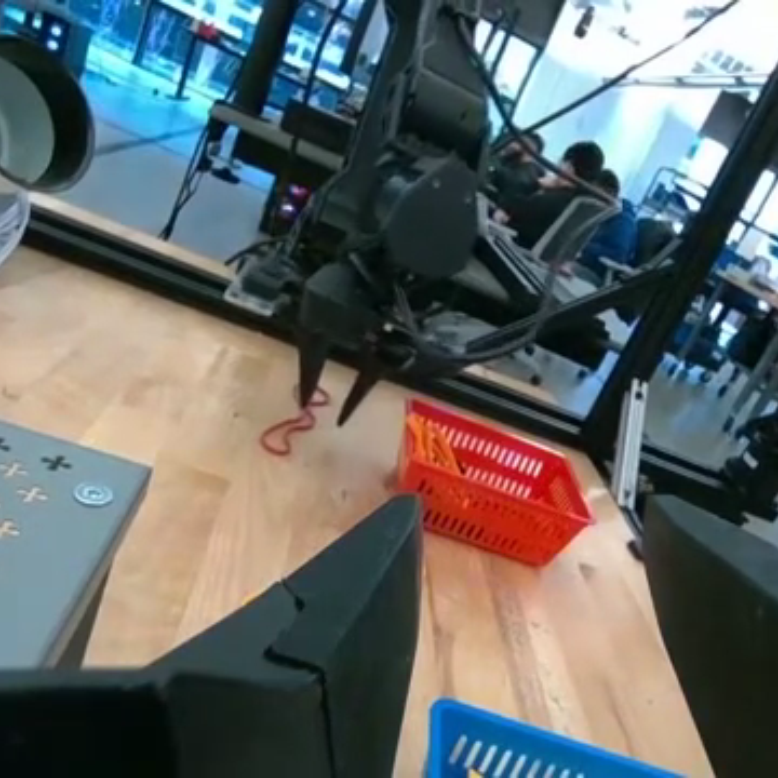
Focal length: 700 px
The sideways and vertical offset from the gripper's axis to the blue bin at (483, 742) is 0.6 centimetres left and 18.0 centimetres down.
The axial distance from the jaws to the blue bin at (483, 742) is 12.9 centimetres.
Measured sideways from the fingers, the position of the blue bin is 0.6 centimetres left.
